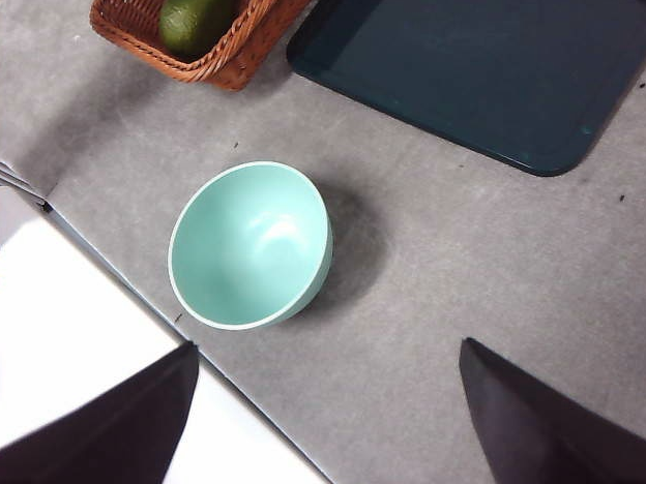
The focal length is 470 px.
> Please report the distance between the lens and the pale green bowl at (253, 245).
37.1 cm
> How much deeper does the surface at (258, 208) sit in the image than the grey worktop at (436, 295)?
5.1 cm
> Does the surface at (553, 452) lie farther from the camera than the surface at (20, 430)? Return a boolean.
false
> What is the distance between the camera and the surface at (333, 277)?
34.6 cm
